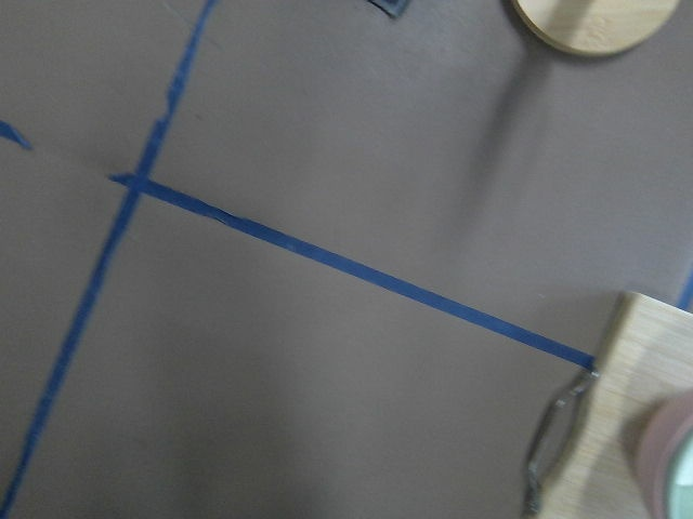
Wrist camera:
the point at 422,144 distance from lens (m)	0.349
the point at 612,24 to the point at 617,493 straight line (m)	0.330
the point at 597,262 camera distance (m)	0.361
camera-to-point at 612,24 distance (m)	0.335
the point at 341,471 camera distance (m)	0.358
